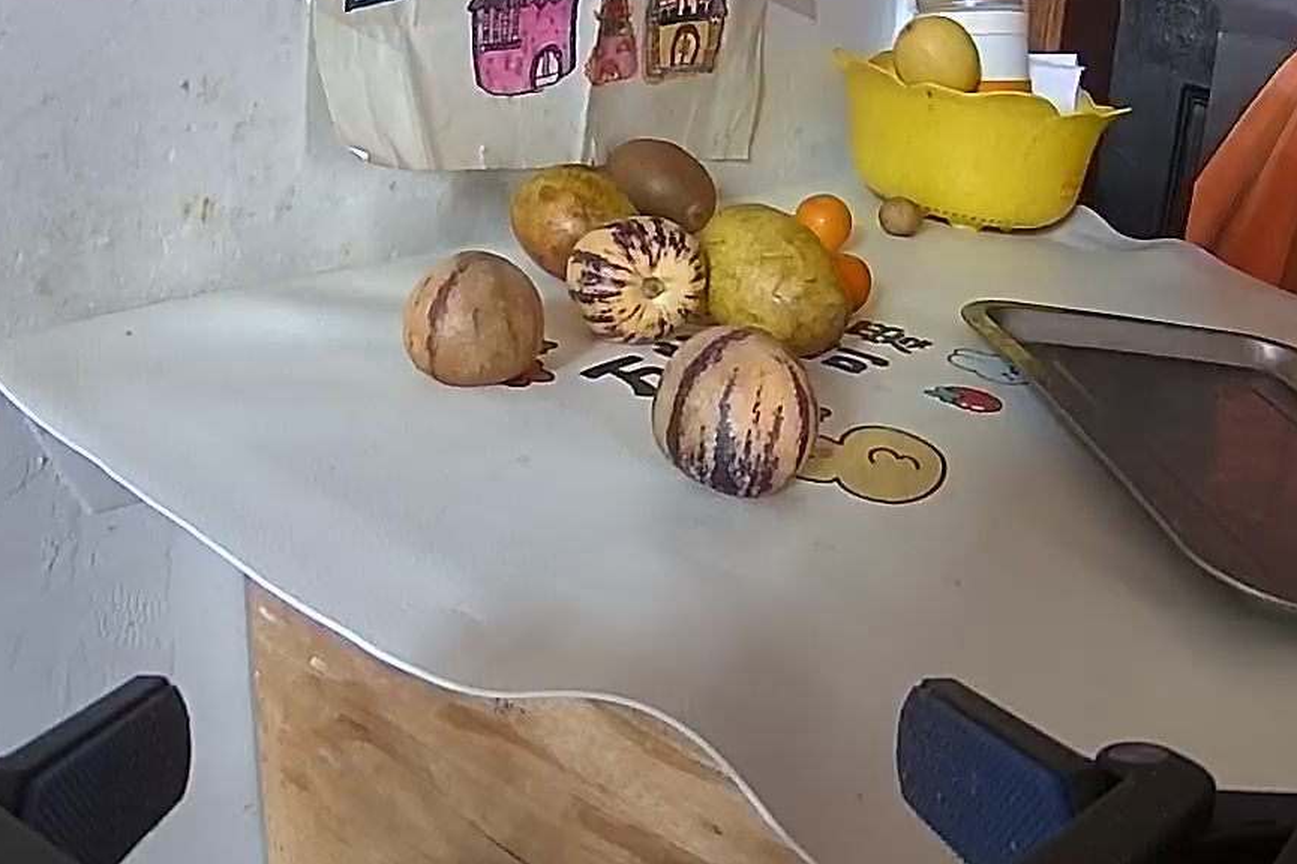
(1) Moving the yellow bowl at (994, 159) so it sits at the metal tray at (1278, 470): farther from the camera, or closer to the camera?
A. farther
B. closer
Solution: B
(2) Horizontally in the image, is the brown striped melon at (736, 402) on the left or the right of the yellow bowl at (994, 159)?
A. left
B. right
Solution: A
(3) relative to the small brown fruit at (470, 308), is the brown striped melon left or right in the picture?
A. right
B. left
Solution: A
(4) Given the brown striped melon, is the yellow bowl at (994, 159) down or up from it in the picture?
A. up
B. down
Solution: A
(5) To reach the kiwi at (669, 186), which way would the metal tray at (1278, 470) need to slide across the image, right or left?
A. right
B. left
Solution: B
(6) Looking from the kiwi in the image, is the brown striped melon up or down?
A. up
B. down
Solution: B
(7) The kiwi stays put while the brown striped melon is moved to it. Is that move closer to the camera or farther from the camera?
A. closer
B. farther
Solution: B
